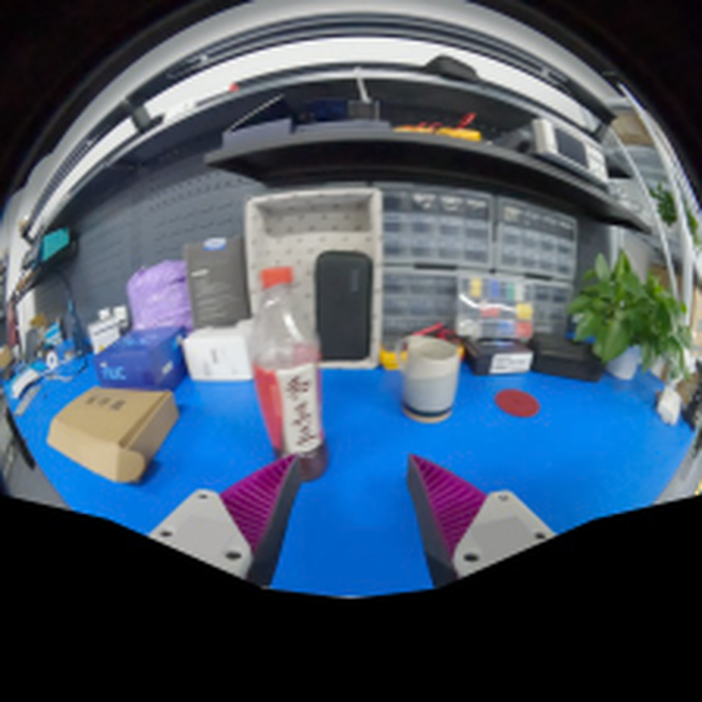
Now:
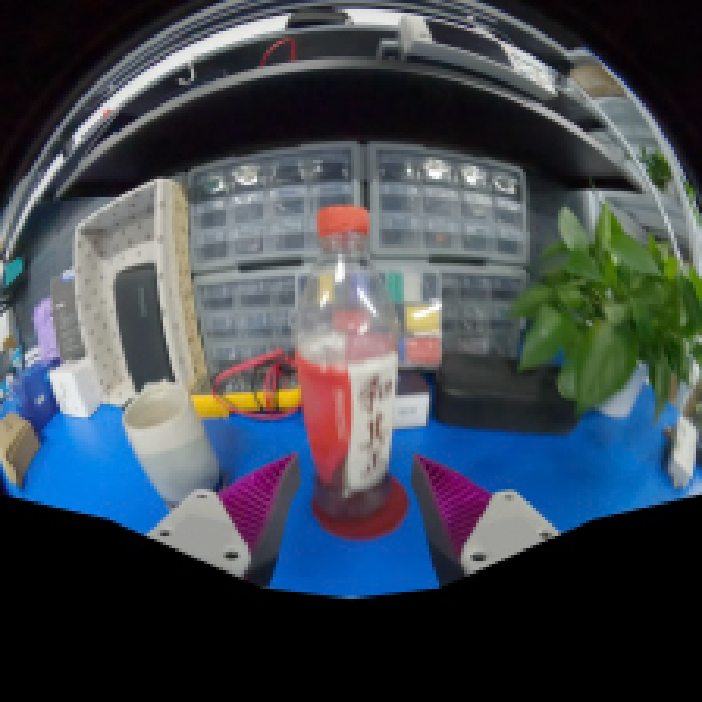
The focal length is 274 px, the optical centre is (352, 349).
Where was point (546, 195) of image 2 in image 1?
[584, 225]
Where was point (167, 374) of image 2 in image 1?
[364, 338]
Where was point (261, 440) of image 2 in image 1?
hidden
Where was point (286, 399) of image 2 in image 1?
hidden
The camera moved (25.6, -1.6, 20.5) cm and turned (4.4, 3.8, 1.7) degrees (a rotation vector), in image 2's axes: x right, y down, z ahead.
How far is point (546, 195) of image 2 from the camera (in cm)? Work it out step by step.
In image 1: (584, 225)
Lens distortion: too large to triangulate
Depth by eye ≈ 45.6 cm
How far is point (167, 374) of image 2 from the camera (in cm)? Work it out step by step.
In image 1: (364, 338)
Lens distortion: too large to triangulate
Depth by eye ≈ 33.0 cm
